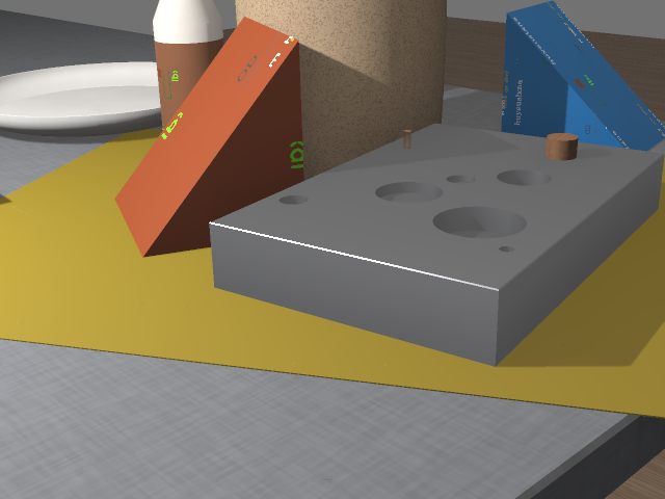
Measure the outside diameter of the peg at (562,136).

1.7 centimeters

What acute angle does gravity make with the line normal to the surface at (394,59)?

89°

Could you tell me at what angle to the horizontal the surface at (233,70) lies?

49°

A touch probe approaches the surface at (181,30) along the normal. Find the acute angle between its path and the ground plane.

0°

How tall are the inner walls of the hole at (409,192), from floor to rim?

0.6 centimeters

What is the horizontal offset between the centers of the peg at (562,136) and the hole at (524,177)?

4.8 centimeters

